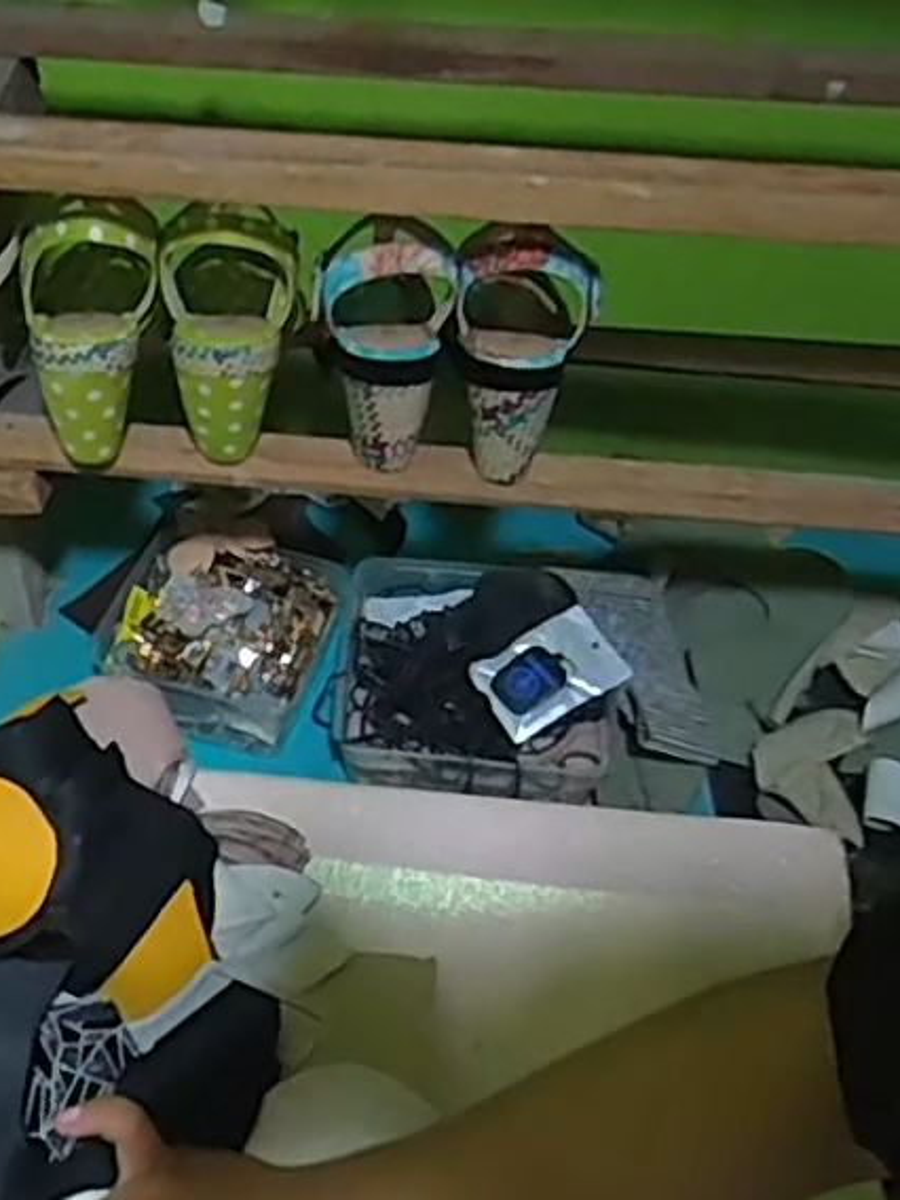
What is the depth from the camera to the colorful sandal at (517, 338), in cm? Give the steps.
Edges: (527, 224), (513, 485)
Physical span across the line of sight: about 15.2 cm
Span in the image = sqrt((527 - 513)^2 + (485 - 224)^2) = 261 px
Focal length: about 1170 px
Depth = focal length * physical span / span in the image = 1170 * 15.2 / 261 = 68.1 cm
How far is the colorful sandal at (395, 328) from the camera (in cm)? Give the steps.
Edges: (426, 222), (364, 466)
Physical span across the line of sight: about 15.0 cm
Span in the image = sqrt((426 - 364)^2 + (466 - 222)^2) = 252 px
Depth = focal length * physical span / span in the image = 1170 * 15.0 / 252 = 69.6 cm
